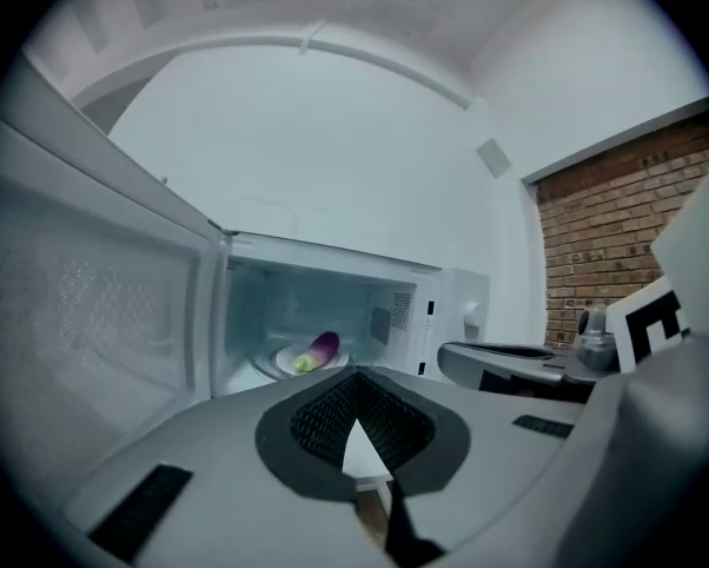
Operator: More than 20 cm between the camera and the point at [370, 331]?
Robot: yes
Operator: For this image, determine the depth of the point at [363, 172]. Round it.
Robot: Around 61 cm.
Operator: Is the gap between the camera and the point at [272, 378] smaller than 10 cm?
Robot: no
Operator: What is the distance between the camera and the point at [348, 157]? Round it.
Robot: The camera is 60 cm from the point at [348, 157].
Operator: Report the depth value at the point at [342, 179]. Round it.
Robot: The point at [342, 179] sits about 59 cm away.
